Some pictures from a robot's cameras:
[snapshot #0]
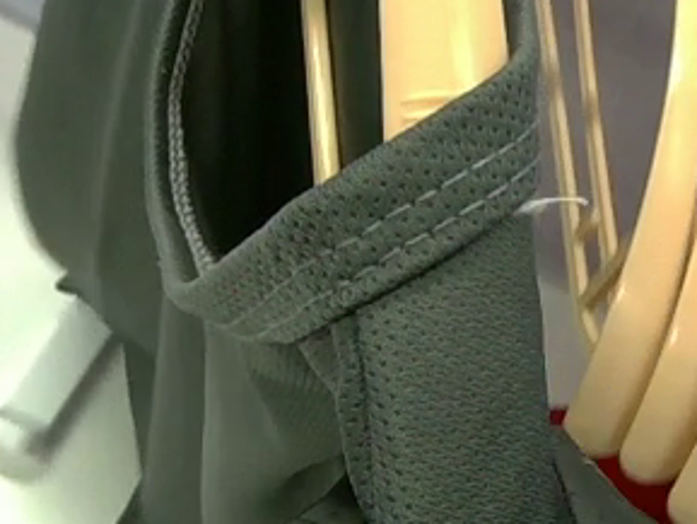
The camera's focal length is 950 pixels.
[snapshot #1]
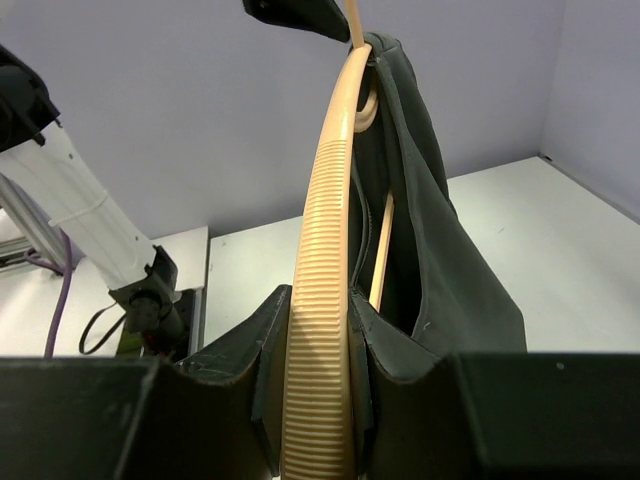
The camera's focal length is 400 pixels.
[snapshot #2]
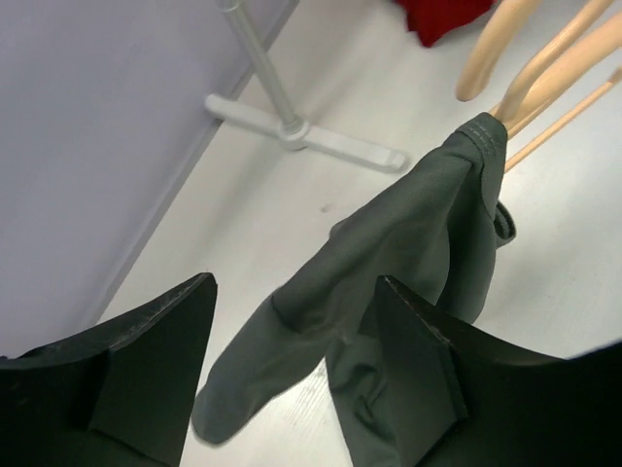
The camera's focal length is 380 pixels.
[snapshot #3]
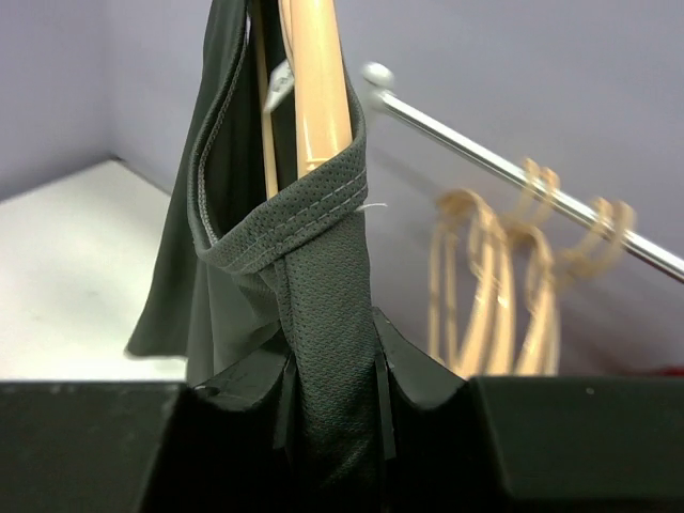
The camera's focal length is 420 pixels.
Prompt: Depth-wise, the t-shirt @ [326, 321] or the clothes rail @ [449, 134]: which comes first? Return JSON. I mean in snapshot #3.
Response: {"estimate": "t-shirt"}

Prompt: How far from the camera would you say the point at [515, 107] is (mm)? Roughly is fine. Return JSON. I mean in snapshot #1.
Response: {"estimate_mm": 791}

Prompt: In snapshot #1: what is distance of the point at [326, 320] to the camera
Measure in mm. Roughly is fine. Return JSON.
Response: {"estimate_mm": 107}

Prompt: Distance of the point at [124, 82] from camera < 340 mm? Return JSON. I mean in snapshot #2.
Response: {"estimate": false}

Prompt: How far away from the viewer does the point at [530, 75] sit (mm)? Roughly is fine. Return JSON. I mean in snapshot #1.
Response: {"estimate_mm": 758}

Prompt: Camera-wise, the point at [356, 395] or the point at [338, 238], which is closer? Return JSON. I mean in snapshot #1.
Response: {"estimate": "point at [356, 395]"}

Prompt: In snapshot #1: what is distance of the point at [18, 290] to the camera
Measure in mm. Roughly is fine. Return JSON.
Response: {"estimate_mm": 767}

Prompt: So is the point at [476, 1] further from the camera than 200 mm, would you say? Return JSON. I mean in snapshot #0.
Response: {"estimate": false}

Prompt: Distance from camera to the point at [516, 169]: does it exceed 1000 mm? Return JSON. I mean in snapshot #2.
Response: {"estimate": false}

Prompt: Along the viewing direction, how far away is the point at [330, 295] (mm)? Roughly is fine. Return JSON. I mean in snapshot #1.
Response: {"estimate_mm": 109}

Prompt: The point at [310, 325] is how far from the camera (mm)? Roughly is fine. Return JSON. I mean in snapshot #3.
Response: {"estimate_mm": 91}

